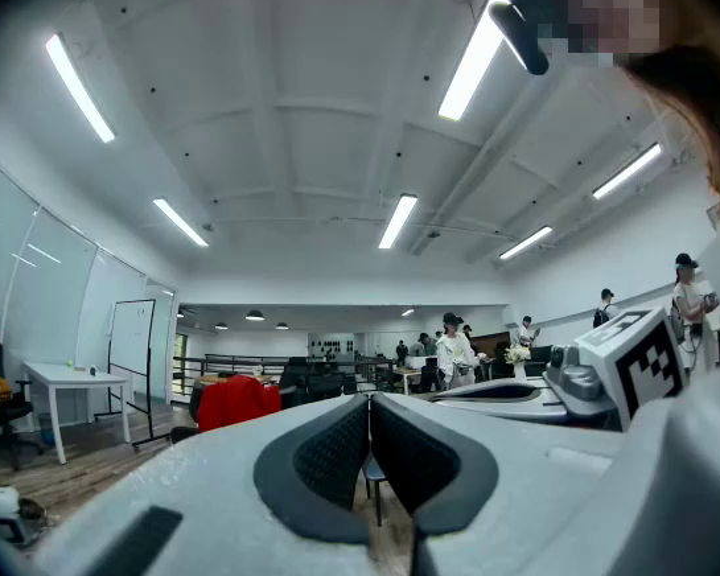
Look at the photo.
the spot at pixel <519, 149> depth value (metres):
2.09
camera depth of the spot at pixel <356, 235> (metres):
4.65
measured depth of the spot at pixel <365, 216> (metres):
3.92
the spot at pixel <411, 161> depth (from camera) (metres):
2.78
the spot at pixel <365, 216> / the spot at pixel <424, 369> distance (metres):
3.21
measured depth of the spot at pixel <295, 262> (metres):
4.56
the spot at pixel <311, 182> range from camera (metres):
3.27
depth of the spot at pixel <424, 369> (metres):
3.40
